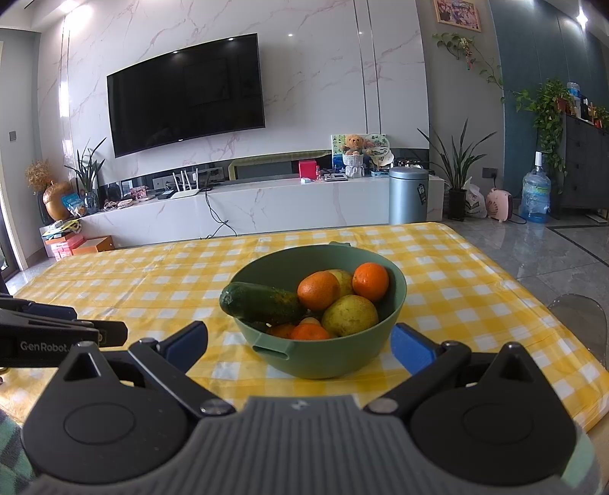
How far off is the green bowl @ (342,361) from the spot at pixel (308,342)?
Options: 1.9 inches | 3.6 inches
1.9 inches
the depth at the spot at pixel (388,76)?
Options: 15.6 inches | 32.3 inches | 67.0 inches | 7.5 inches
67.0 inches
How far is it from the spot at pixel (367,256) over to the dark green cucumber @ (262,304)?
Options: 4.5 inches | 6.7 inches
6.7 inches
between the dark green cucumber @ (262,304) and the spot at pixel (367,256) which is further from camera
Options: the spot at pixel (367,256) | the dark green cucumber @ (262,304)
the spot at pixel (367,256)
